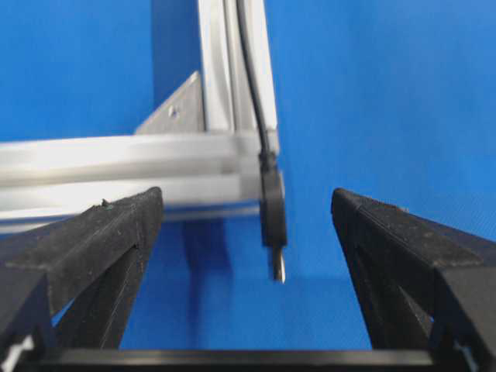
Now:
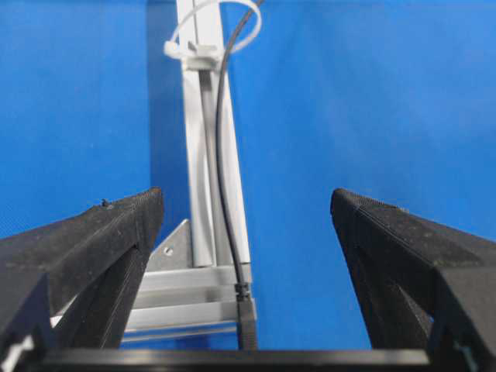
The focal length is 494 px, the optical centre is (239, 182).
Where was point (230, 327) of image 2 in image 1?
[252, 208]
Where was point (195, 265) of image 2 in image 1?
[208, 128]
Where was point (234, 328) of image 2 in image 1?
[256, 210]
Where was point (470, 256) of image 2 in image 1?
on the gripper
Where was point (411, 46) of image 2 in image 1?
out of view
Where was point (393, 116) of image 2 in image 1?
out of view
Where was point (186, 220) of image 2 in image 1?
[196, 76]
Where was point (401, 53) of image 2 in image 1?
out of view
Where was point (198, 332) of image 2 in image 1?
[211, 214]
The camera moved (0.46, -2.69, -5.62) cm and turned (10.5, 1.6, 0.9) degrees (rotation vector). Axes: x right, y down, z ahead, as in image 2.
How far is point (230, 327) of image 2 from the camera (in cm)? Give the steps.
In image 1: (252, 208)
Lens distortion: small
Corrected for the turn = (252, 208) rotated by (-10.5, -1.6, -0.9) degrees = (239, 301)
Shift in y = 301 - 327 = -26 px
Pixels from centre = 301 - 182 = 119 px
Depth = (focal length * move down - pixels from centre * move ahead) / shift = (494 * (-2.69) - 119 * (-5.62)) / (-26) = (-1328.86 - (-668.78)) / (-26) = -660.08 / (-26) = 25.4 cm
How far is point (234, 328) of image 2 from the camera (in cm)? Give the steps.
In image 1: (256, 210)
Lens distortion: small
Corrected for the turn = (256, 210) rotated by (-10.5, -1.6, -0.9) degrees = (244, 303)
Shift in y = 303 - 328 = -25 px
Pixels from centre = 303 - 182 = 121 px
Depth = (focal length * move down - pixels from centre * move ahead) / shift = (494 * (-2.69) - 121 * (-5.62)) / (-25) = (-1328.86 - (-680.02)) / (-25) = -648.84 / (-25) = 26.0 cm
